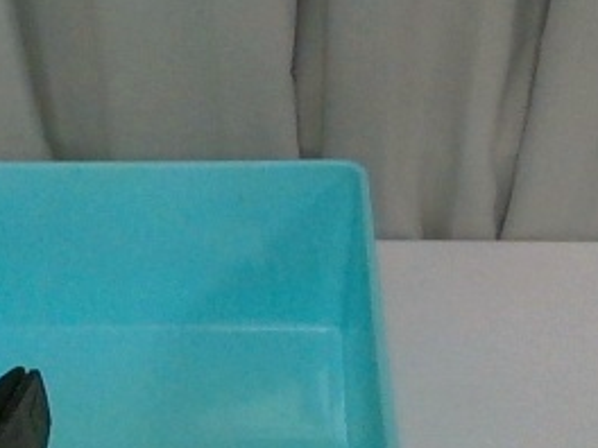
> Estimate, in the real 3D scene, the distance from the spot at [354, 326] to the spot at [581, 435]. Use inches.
4.8 inches
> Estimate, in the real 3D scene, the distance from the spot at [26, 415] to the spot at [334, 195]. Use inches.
14.3 inches
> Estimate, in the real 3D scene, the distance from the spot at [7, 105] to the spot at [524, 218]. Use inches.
12.3 inches
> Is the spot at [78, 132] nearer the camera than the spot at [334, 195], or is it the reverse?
The spot at [334, 195]
